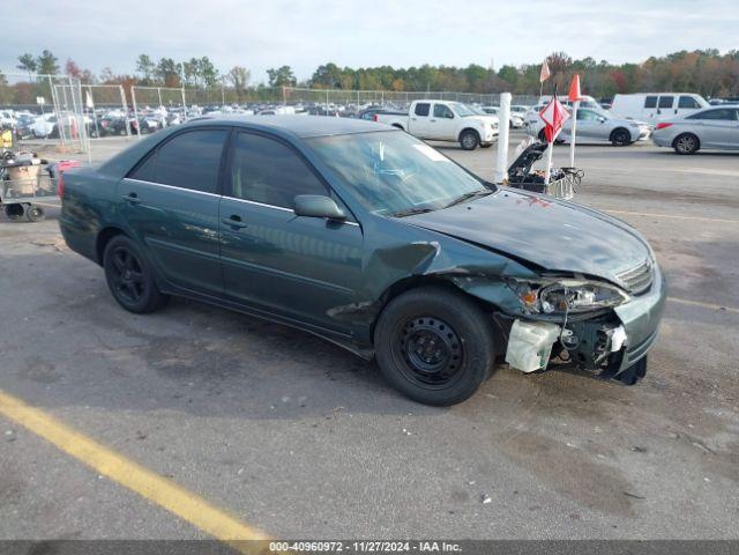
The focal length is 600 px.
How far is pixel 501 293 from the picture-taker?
326 cm

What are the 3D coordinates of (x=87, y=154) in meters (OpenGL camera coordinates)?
(-9.20, 4.01, -19.64)

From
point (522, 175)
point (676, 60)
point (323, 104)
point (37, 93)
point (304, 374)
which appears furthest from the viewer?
point (676, 60)

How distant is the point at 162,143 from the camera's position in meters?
4.84

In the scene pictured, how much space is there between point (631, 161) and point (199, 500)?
689 inches

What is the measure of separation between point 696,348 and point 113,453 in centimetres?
400

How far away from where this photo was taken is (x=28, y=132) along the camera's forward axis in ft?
72.5

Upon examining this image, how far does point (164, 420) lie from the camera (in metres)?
3.51

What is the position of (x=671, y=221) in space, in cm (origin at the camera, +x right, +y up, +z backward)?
(446, 83, -891)

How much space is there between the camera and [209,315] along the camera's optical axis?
5.22m

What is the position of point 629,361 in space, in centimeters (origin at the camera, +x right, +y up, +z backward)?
(144, -46, -334)

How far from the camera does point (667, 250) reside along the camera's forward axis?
7199 millimetres

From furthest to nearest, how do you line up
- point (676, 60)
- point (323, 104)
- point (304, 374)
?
point (676, 60) → point (323, 104) → point (304, 374)

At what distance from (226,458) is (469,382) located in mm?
1392

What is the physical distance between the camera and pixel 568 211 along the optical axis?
4219 millimetres

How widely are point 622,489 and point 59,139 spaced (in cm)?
2390

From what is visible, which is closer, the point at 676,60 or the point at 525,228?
the point at 525,228

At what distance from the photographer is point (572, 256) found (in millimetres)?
3363

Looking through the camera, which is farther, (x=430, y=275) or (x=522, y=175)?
(x=522, y=175)

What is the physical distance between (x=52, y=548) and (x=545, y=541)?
2.07 meters

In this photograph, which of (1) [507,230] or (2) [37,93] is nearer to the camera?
(1) [507,230]

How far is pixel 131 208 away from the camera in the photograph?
484 cm

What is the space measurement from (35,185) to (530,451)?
346 inches
